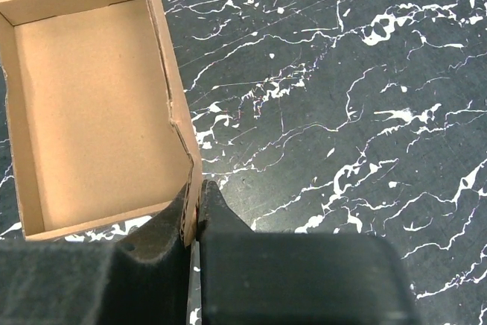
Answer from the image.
does the tool need to go right to center on the cardboard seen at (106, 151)
Write 1 for yes and 0 for no. -> 0
Distance the end effector must still advance to come level with the cardboard, in inches? -> Ignoring sideways offset, the cardboard is ahead of the fingertips along the tool axis by 3.5 inches.
